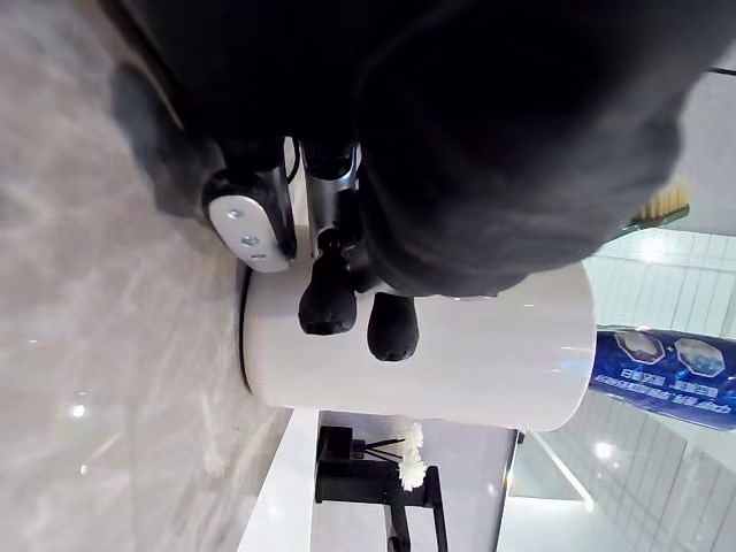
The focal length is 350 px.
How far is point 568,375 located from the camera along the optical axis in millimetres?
149

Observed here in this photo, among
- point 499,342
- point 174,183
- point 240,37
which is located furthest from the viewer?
point 499,342

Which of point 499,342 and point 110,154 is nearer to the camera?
point 110,154

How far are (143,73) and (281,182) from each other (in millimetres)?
35

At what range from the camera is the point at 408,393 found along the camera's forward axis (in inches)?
6.11

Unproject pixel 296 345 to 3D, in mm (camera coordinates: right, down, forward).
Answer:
(-35, 26, 149)

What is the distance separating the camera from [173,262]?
93 millimetres

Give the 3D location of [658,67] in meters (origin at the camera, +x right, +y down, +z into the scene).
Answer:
(0.033, -0.026, 0.040)

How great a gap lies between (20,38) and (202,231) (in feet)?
0.204

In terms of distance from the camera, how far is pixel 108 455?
7.8 centimetres

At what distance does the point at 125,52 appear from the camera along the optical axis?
0.221 ft

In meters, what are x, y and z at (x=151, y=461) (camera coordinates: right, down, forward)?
(-0.061, 0.048, 0.094)

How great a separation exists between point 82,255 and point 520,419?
166 mm

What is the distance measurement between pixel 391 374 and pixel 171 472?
3.35 inches

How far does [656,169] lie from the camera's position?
0.174 ft

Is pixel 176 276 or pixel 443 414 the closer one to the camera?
pixel 176 276

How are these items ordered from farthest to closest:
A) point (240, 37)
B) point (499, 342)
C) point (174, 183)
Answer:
point (499, 342)
point (174, 183)
point (240, 37)

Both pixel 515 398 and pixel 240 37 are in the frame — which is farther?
pixel 515 398

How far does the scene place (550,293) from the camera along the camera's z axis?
14.9 centimetres

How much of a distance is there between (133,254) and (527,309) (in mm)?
139

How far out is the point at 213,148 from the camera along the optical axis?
0.104m

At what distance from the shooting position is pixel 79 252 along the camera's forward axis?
0.210ft

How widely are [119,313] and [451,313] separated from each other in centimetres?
11.3
